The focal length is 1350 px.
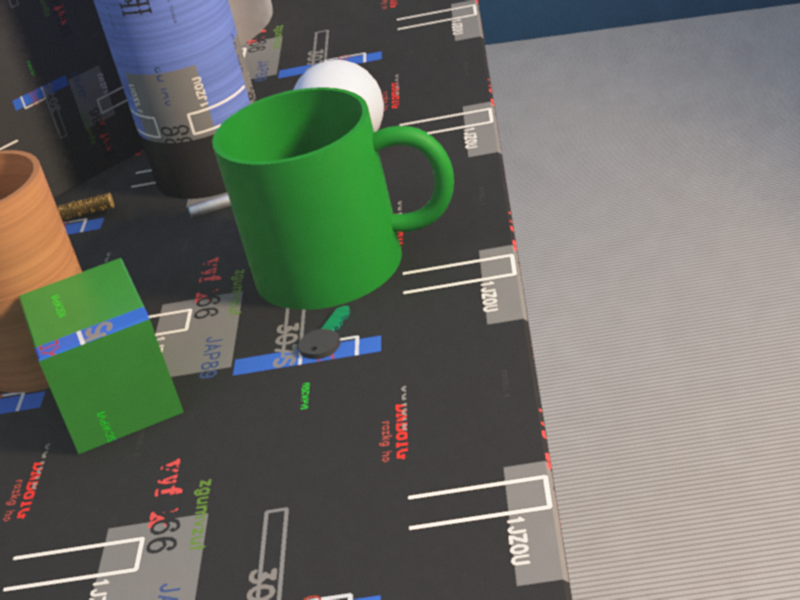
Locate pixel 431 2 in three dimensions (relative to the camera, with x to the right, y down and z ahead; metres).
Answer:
(0.024, -0.227, 1.026)

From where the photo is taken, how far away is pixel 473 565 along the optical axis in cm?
53.3

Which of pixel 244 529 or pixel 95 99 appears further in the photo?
pixel 95 99

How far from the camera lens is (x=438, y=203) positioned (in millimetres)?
707

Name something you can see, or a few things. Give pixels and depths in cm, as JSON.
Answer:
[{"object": "box", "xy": [100, 355], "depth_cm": 62.2}, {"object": "key", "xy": [324, 337], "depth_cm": 67.8}]

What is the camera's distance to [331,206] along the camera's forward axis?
0.676 m

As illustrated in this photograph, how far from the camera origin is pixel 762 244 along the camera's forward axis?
2283mm

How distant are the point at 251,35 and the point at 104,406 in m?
0.474

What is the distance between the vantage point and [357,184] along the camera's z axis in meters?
0.680

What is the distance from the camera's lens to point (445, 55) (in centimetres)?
94.1

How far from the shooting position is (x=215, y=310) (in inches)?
28.55

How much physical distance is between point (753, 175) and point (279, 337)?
1.931 metres

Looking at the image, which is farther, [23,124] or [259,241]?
[23,124]

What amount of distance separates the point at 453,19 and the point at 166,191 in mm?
274

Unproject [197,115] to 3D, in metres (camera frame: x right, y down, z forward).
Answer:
(-0.121, -0.110, 0.804)

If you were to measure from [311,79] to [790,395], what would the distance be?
1.325 m

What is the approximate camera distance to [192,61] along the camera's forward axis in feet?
2.583

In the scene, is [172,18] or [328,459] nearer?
[328,459]
